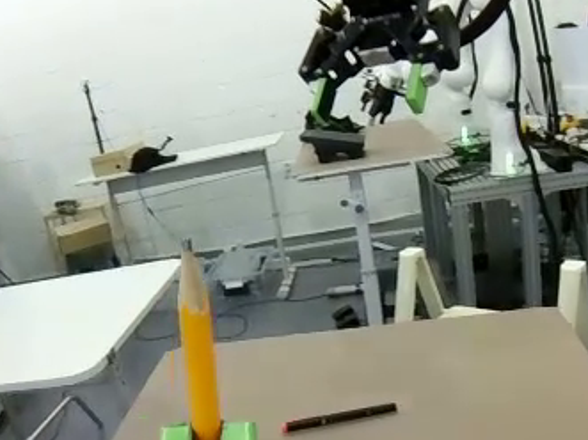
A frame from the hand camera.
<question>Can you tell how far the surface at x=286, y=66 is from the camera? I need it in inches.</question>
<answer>168.9 in</answer>
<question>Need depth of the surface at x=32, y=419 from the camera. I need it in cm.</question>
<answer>269.9 cm</answer>
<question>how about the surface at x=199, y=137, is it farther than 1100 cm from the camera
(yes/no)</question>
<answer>no</answer>
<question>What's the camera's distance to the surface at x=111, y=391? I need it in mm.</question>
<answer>2845 mm</answer>
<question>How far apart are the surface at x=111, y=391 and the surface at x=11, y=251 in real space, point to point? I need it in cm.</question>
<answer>239.6 cm</answer>
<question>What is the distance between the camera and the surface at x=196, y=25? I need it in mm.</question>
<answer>4249 mm</answer>
